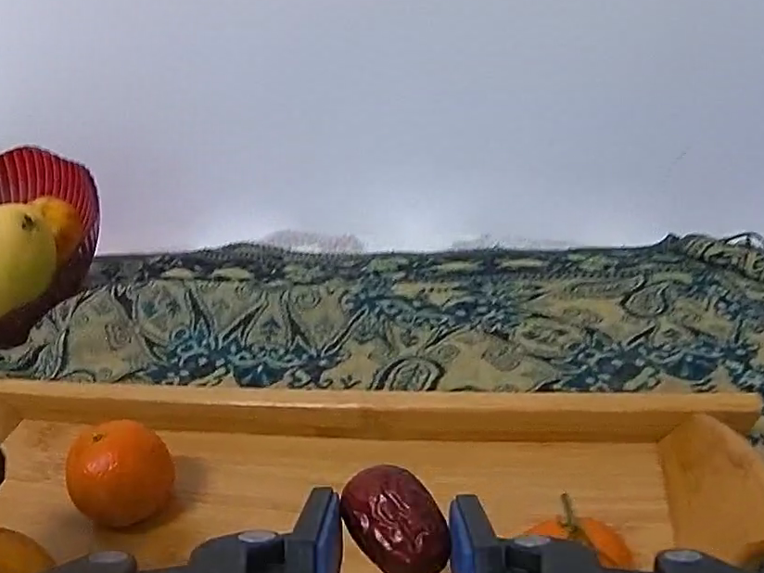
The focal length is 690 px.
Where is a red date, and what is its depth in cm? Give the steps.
Pixel: (391, 516)
Edge pixels: (359, 548), (433, 499)
Size in pixels = √((433 − 359)² + (548 − 499)²) = 89 px
Physical size ≈ 1.8 cm
Distance = focal length × physical size ÷ size in pixels = 690 × 1.8 ÷ 89 = 14.0 cm
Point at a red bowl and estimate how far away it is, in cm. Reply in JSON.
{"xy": [25, 173], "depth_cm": 51.1}
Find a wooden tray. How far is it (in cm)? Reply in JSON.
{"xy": [664, 466], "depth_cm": 24.2}
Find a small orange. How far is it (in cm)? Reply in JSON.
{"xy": [118, 466], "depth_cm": 22.9}
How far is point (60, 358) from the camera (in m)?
0.376
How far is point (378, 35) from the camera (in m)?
0.532
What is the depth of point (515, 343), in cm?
35.9
